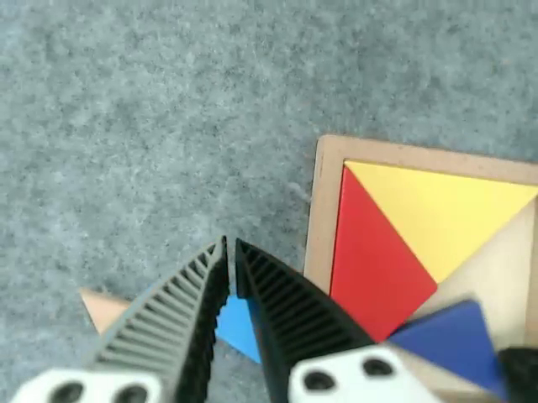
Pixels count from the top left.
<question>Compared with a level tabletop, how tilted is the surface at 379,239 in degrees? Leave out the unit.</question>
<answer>1</answer>
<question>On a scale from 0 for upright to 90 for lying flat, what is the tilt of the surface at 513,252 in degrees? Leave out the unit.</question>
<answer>89</answer>
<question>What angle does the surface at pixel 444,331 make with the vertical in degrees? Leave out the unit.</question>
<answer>88</answer>
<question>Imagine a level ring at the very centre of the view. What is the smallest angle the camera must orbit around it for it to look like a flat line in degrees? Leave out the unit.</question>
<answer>81</answer>
